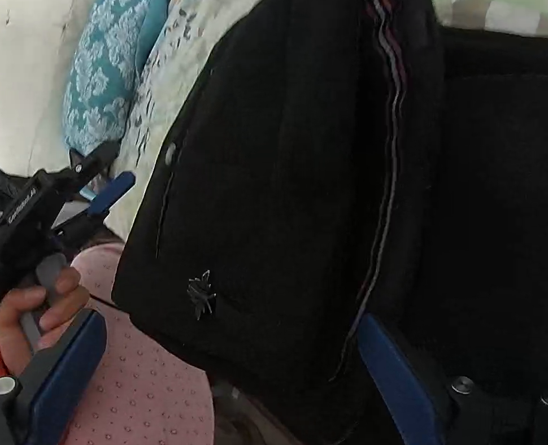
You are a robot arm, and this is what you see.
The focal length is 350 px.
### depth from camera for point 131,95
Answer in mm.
Looks like 648 mm.

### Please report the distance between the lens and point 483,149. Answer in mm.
That's 92 mm.

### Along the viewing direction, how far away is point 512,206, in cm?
Approximately 8 cm.

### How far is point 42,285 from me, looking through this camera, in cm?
Around 23 cm.

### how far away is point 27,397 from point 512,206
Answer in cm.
approx 13 cm

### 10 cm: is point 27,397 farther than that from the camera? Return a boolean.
False

